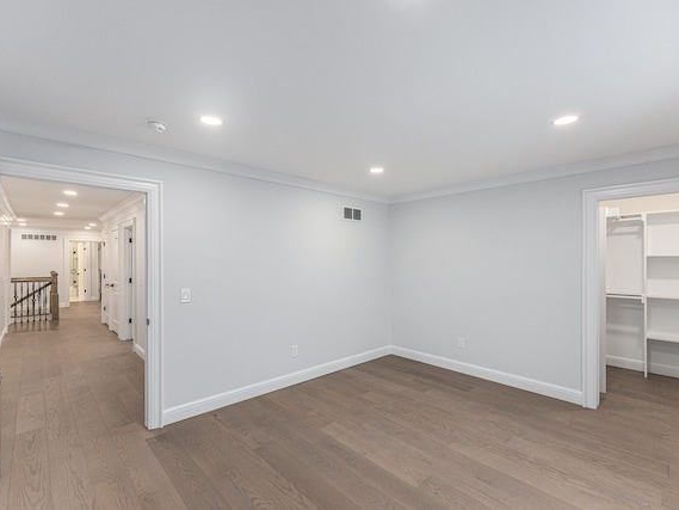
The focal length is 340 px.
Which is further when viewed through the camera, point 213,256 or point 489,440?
point 213,256

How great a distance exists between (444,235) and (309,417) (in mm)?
2949

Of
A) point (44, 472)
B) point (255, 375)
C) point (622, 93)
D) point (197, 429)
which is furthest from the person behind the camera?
point (255, 375)

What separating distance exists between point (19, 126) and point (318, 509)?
3371 millimetres

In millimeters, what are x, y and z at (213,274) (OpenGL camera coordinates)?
(-1312, -198, -3558)

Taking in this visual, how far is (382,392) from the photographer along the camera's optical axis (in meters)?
3.97

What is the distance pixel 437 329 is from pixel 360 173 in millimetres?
2487

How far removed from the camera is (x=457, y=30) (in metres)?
1.50

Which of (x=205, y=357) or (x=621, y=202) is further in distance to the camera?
(x=621, y=202)

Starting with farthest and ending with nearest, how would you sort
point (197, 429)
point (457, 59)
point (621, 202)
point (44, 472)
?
point (621, 202)
point (197, 429)
point (44, 472)
point (457, 59)

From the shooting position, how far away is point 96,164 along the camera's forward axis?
2865 millimetres

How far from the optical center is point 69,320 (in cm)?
860

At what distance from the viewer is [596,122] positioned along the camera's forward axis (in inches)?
97.7

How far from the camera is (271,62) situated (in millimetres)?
1755

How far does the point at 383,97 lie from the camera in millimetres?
2126

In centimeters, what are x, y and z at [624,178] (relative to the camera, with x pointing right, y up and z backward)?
(283, 76, -332)

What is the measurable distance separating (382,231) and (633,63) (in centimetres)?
384

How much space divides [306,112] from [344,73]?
564 millimetres

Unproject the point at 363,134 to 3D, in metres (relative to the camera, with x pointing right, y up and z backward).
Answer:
(0.20, 0.98, -2.76)

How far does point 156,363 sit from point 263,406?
115 centimetres

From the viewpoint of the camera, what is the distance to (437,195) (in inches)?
190

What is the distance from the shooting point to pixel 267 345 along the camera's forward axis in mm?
4004
